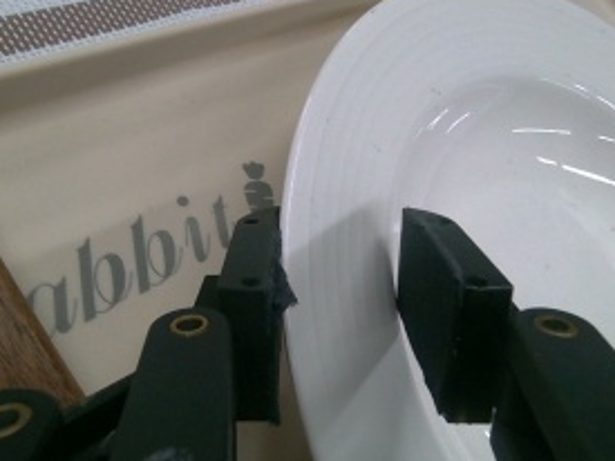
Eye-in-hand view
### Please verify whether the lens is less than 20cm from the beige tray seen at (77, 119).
yes

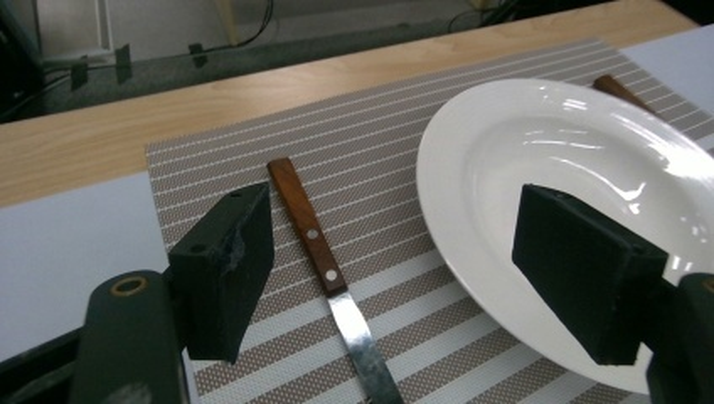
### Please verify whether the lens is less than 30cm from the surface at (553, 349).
yes

